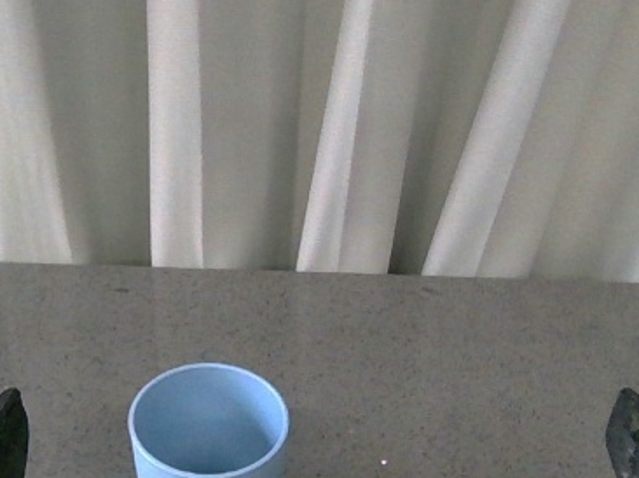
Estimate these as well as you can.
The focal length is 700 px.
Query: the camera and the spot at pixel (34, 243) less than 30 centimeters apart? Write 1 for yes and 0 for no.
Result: 0
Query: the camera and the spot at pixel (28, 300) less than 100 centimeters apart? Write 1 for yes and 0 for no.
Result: 1
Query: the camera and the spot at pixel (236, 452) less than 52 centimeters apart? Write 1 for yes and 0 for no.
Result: 1
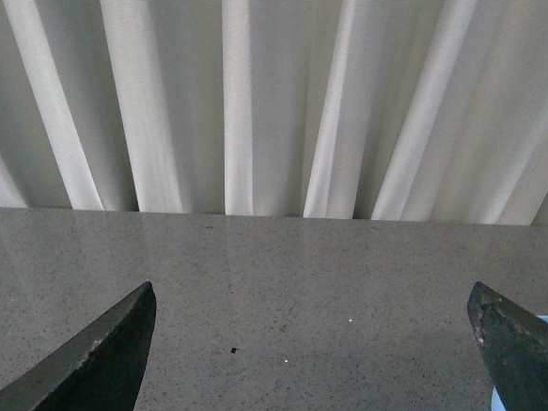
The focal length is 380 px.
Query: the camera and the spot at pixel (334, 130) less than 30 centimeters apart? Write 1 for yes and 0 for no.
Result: 0
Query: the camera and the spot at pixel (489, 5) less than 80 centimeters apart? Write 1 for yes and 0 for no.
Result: 1
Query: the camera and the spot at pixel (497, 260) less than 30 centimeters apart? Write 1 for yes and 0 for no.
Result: 0
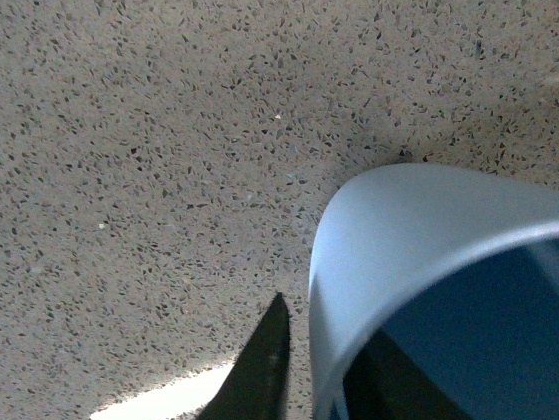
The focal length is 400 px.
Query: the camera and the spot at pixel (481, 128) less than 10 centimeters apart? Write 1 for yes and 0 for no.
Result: 0
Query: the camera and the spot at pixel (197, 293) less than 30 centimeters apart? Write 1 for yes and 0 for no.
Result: 1
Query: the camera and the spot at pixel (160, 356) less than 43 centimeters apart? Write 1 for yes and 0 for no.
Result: 1
